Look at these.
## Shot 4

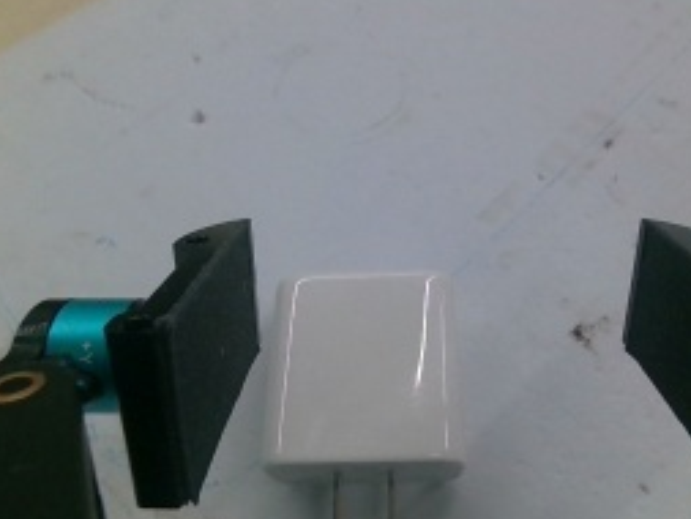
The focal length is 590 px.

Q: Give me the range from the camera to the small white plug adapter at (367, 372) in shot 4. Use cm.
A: 14.2 cm, roughly.
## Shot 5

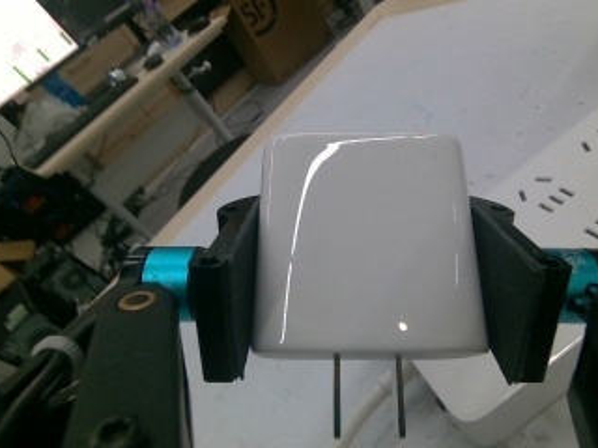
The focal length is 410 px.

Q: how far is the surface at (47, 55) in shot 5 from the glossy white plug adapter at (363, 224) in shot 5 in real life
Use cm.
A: The distance is about 163.3 cm.
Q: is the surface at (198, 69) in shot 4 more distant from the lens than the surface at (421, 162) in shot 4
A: yes
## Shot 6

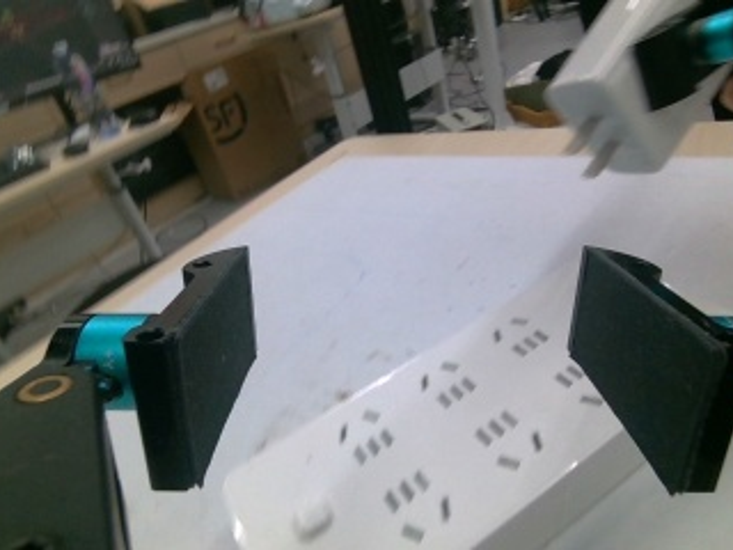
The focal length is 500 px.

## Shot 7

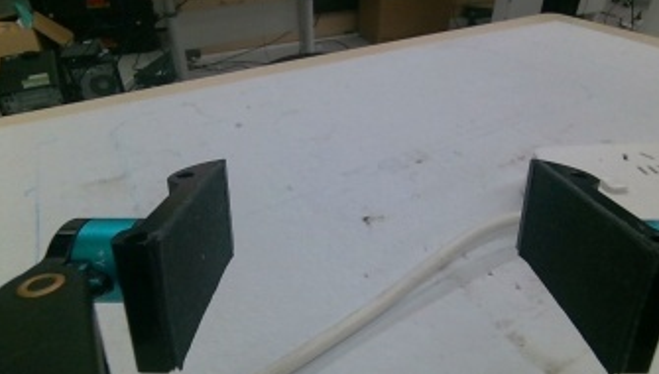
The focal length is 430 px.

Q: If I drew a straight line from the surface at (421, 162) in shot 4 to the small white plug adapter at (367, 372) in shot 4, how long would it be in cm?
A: Best guess: 9.1 cm.
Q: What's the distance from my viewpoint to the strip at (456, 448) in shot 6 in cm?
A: The depth is 18.8 cm.
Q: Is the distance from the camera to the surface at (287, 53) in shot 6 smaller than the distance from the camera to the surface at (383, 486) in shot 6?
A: no
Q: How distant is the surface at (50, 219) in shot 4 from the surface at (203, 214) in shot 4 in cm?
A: About 5.2 cm apart.
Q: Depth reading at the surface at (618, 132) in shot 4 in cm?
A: Looks like 20.5 cm.
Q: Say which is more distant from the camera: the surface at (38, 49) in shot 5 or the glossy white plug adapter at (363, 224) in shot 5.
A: It's the surface at (38, 49) in shot 5.
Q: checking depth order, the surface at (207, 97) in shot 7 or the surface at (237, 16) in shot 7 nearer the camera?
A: The surface at (207, 97) in shot 7 is closer.
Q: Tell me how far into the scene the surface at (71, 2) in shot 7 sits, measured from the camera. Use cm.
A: About 219.0 cm from the camera.
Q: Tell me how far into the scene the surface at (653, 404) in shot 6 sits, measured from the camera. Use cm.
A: Approximately 8.4 cm.
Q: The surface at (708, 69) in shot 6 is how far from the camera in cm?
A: Somewhere near 15.6 cm.
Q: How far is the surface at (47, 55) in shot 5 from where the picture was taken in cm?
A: Close to 137.1 cm.
